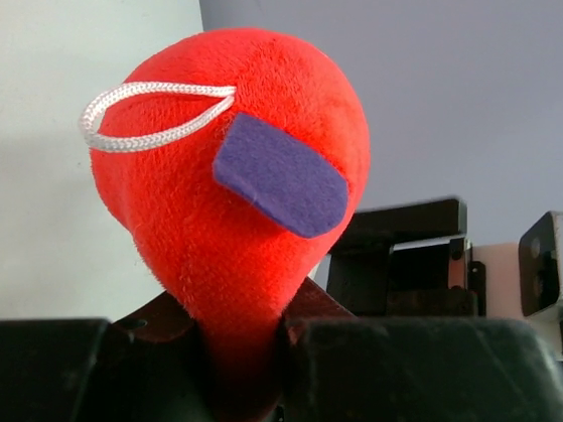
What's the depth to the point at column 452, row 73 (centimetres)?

Somewhere near 55.2 cm.

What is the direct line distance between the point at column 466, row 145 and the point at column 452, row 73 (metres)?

approx 0.103 m

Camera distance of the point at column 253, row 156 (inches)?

Estimated at 2.8 in.

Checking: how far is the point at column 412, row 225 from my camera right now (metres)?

About 0.220 m from the camera.

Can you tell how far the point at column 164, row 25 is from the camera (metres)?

The depth is 0.499 m.

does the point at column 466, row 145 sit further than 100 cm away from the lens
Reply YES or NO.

NO

